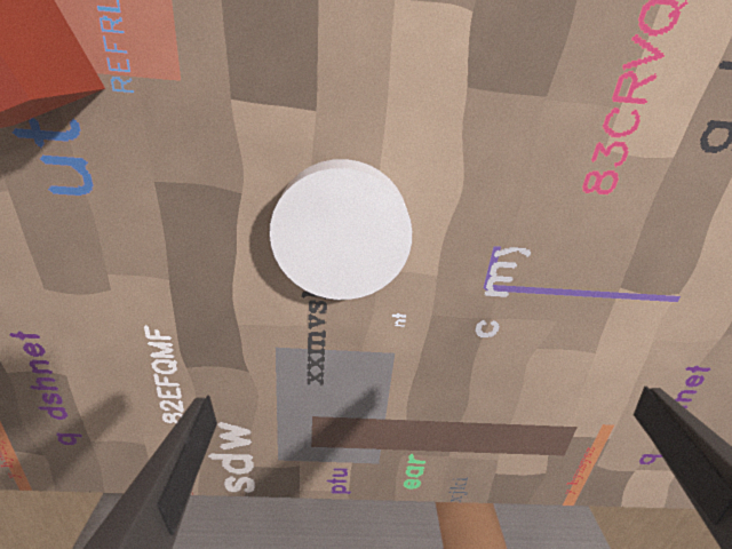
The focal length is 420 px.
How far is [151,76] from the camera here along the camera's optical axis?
0.128m

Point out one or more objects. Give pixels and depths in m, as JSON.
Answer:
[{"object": "cap", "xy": [341, 230], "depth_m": 0.140}]

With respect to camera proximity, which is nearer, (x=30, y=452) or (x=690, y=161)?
(x=690, y=161)

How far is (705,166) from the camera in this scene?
0.146 metres

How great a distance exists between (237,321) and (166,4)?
0.364ft

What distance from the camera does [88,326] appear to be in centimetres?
17.1

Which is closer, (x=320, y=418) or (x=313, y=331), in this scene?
(x=313, y=331)

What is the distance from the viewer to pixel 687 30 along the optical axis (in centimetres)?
12.6

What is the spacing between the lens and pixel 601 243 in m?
0.159

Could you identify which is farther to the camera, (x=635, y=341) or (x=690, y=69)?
(x=635, y=341)

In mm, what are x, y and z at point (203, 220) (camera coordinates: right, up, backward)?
(-59, 20, -151)

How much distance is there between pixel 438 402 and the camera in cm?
19.6

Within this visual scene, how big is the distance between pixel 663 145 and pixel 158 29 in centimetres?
16.7

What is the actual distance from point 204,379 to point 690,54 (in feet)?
0.709

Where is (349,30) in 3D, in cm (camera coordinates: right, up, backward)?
(-0.5, 7.3, -12.4)

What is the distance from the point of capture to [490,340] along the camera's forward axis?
0.590 ft

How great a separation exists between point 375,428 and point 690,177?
0.544ft

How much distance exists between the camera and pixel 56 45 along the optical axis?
0.114 meters
